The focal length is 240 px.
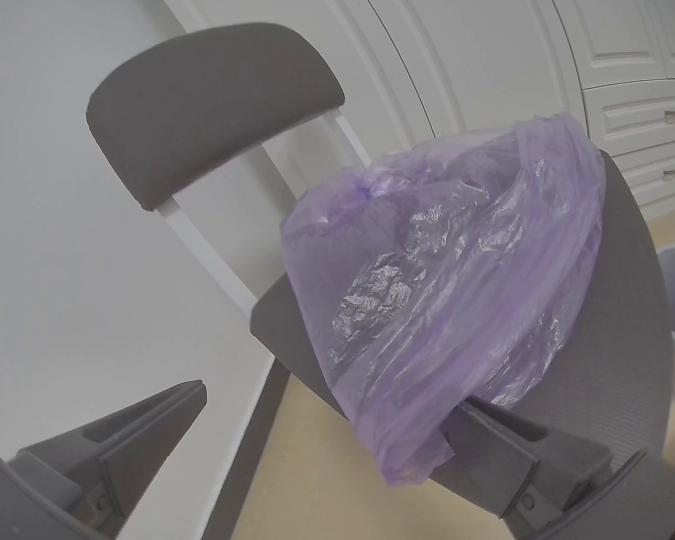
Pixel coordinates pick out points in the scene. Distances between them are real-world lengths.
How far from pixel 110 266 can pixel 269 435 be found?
608 millimetres

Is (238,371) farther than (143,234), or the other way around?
(238,371)

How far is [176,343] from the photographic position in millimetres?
459

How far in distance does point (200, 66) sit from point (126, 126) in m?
0.130

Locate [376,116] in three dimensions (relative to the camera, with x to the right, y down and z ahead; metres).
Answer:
(0.096, -0.348, 0.485)

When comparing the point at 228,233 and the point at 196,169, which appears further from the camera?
the point at 228,233

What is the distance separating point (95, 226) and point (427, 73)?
0.771m

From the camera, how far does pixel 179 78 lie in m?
0.206

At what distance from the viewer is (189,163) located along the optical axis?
0.229 meters

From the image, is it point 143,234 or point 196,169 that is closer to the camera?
point 196,169

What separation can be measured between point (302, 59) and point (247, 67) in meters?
0.112

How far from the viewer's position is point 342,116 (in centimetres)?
40.5

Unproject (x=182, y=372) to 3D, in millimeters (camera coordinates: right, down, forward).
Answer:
(-350, 239, 451)

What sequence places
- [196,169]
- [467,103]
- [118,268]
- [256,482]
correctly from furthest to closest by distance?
[256,482], [467,103], [118,268], [196,169]

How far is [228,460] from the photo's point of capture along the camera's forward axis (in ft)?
1.504

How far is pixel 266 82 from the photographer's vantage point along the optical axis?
280 mm

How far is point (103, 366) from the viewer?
1.007ft

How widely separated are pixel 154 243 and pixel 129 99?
0.374 m

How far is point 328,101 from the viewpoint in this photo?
14.33 inches

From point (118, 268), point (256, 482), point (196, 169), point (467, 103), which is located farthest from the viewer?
point (256, 482)

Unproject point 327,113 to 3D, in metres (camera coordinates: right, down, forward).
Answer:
(-0.014, -0.291, 0.395)

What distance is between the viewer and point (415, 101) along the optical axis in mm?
447

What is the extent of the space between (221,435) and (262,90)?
28.45 inches
